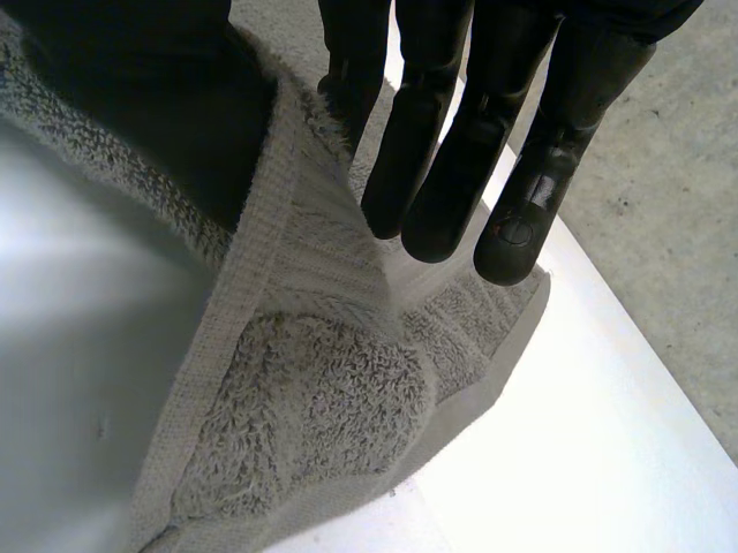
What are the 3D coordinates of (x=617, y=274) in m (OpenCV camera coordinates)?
(0.343, 0.003, 0.614)

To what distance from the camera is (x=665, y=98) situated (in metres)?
0.559

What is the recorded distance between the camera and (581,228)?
63.5 cm

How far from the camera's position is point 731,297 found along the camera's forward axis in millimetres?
543

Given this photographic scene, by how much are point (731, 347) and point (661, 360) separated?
0.076m

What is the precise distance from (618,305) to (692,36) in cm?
33.7

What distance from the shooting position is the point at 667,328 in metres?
0.587

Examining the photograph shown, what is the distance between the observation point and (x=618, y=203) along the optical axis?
60.3cm

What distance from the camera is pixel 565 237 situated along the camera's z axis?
24.43 inches

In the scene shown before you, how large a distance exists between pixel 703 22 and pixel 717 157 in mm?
158

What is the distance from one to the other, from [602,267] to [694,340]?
5.51 inches

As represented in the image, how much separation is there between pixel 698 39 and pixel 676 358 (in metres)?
0.392

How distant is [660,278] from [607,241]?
0.079m

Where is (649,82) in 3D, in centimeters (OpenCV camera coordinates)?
(35.9, -24.0, 56.7)

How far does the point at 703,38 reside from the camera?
0.531 m

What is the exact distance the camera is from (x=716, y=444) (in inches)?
21.72

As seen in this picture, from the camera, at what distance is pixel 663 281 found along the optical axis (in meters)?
0.582

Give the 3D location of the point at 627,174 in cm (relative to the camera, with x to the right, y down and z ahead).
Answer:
(34.6, -12.9, 59.3)
